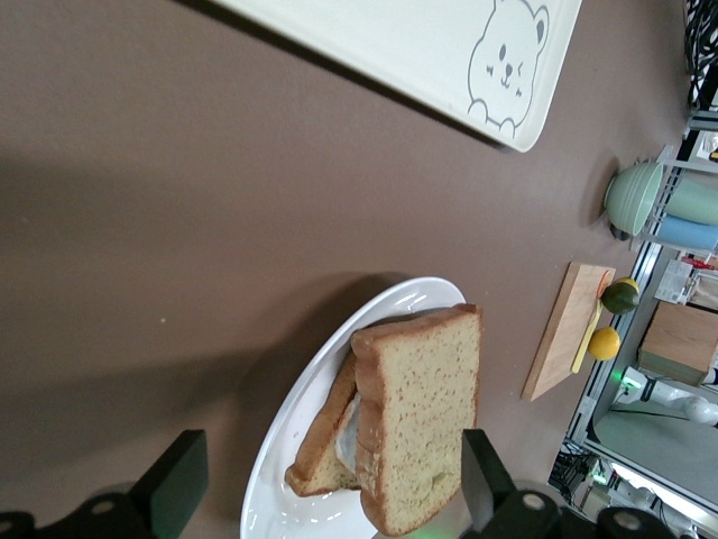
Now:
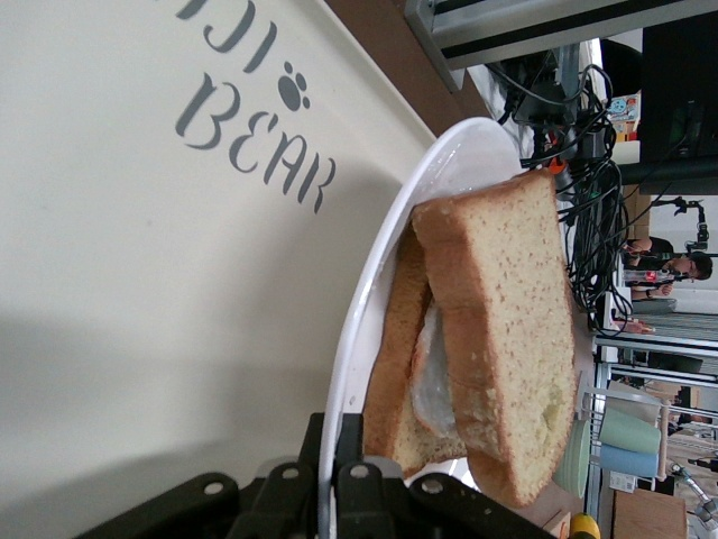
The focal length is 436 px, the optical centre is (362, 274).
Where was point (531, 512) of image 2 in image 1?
[581, 234]
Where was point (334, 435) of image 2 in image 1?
moved
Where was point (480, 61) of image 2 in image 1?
out of view
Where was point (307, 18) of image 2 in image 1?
out of view
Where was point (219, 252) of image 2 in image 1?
out of view
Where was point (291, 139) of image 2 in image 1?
out of view
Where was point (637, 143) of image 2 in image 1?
out of view
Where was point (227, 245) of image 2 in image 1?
out of view
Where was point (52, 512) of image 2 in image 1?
out of view
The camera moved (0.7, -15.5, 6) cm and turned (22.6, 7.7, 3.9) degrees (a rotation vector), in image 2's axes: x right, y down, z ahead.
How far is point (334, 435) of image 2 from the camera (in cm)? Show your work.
Same point in image 1: it moved, so can't triangulate
Depth: about 12.5 cm
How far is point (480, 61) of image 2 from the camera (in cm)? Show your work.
Same point in image 1: out of view, so can't triangulate
Depth: about 29.3 cm
